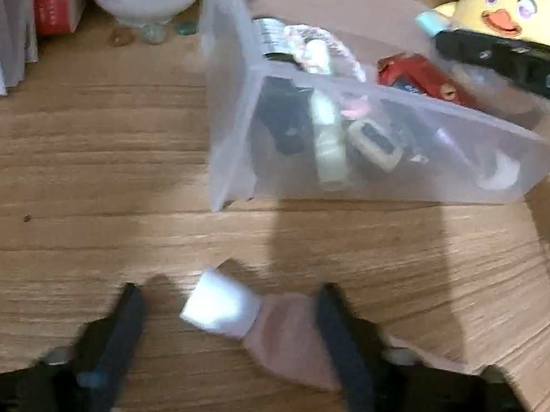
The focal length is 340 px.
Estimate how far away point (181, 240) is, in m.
0.144
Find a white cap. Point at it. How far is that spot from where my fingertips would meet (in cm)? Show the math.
Where the fingertips would meet: pixel (230, 292), depth ≈ 13.1 cm
White cap: pixel (220, 306), depth ≈ 11.7 cm
Forward = object depth - fingertip depth = 11.7 - 13.1 = -1.4 cm
Right of the fingertips ≈ -0.3 cm
Down from the fingertips ≈ 0.2 cm
Straight-line distance = √(forward² + right² + down²) = √((-1.4)² + (-0.3)² + 0.2²) = 1.4 cm
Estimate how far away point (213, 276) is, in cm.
12.4
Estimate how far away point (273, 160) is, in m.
0.134
